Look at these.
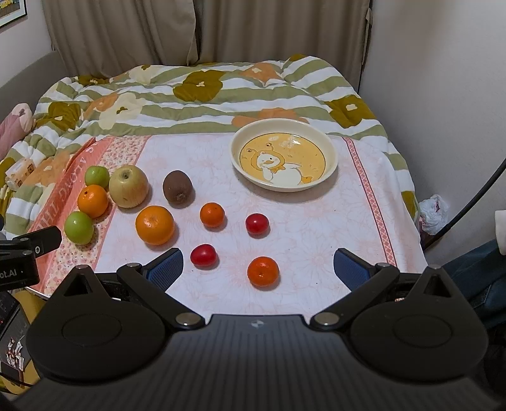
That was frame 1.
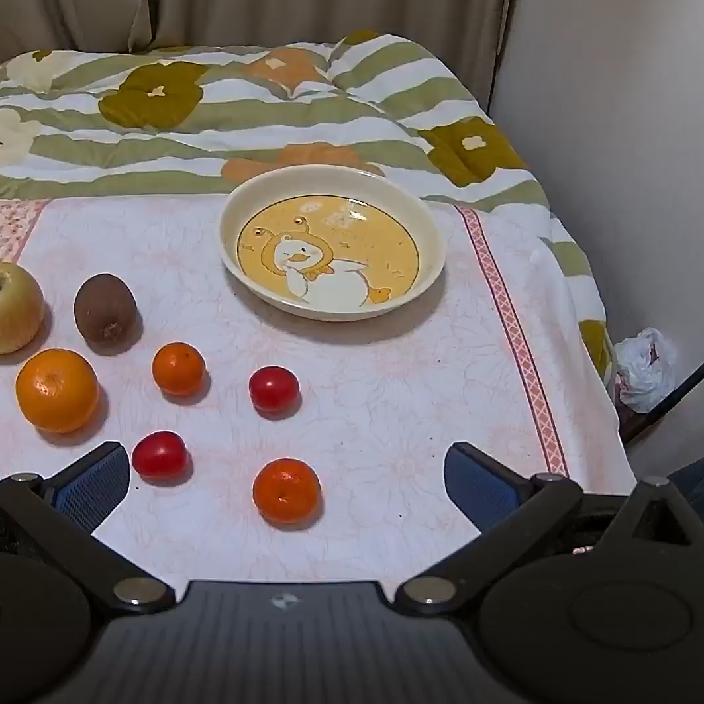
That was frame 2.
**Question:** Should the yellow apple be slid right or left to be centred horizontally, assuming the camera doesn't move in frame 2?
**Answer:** right

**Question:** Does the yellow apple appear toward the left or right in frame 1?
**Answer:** left

